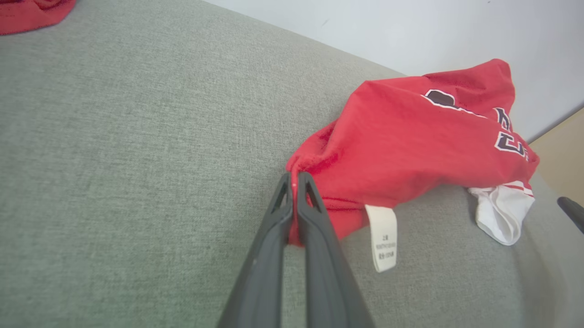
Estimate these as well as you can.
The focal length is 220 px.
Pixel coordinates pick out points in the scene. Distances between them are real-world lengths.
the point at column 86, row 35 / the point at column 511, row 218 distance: 449 millimetres
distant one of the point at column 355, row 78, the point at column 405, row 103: the point at column 355, row 78
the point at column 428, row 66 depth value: 656 millimetres
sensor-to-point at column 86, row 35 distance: 169 millimetres
